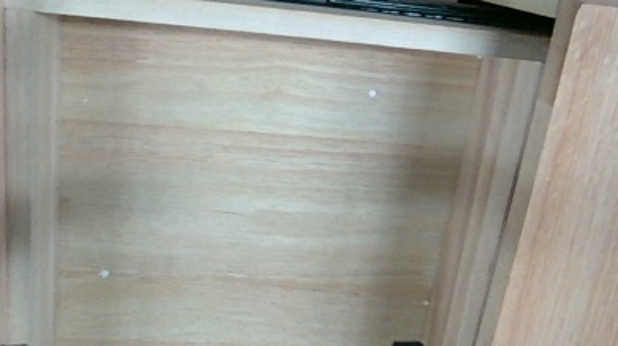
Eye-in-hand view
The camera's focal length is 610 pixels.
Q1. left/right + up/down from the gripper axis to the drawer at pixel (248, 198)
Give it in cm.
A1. 1.1cm to the right / 3.4cm down

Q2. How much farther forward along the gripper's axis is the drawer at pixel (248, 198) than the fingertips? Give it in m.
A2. About 0.237m

